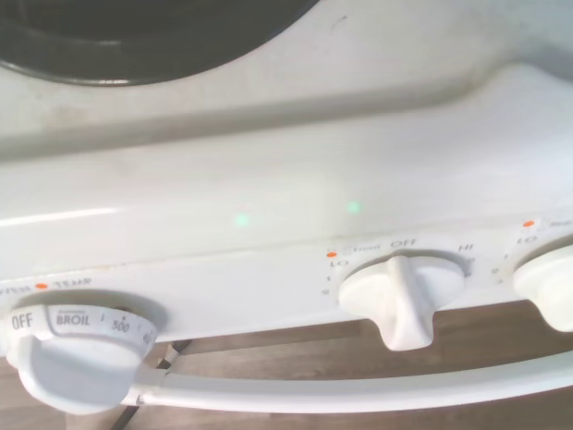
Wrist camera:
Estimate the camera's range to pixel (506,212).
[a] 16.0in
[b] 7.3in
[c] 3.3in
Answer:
[b] 7.3in
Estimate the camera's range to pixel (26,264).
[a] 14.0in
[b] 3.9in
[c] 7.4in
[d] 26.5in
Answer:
[c] 7.4in
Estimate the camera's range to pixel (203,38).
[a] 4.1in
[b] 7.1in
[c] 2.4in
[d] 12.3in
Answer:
[b] 7.1in
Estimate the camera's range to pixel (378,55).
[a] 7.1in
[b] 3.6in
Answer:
[a] 7.1in
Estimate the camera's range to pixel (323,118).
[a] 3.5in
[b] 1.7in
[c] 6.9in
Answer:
[c] 6.9in
